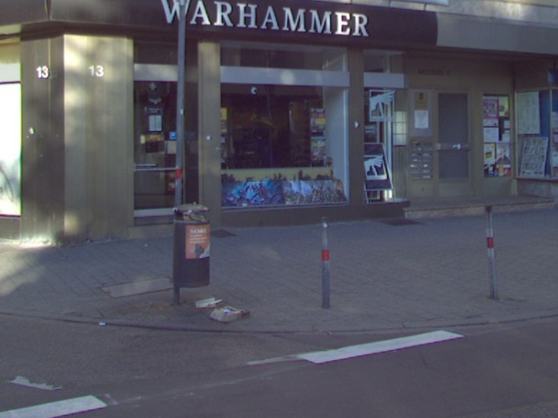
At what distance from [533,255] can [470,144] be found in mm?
5560

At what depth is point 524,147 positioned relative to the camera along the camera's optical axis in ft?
52.7

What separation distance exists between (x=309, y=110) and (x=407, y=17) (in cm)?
411

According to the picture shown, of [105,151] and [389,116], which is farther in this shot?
[389,116]

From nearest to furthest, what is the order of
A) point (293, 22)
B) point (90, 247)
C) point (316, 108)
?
point (90, 247), point (293, 22), point (316, 108)

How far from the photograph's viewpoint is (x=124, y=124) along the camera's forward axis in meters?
11.0

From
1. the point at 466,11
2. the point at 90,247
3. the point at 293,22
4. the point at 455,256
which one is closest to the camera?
the point at 455,256

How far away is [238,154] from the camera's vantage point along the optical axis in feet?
46.6

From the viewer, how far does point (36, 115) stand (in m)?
10.9

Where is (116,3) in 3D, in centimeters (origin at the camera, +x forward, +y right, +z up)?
(1024, -224, 275)

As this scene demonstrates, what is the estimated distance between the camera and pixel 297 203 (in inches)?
493

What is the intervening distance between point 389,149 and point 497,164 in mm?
2867

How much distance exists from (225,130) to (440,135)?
4888 millimetres

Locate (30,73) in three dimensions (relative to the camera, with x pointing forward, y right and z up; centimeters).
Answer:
(1076, -355, 189)

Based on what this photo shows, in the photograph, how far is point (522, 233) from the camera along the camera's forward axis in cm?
1227

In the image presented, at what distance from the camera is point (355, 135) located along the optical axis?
508 inches

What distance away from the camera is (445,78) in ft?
49.1

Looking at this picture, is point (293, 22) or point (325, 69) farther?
point (325, 69)

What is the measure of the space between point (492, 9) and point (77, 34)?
798 cm

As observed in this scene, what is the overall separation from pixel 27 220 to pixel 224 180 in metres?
3.04

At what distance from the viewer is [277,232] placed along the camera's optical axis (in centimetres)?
1211

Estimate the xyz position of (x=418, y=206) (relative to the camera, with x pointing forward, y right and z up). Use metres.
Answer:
(14.51, 2.66, 0.06)
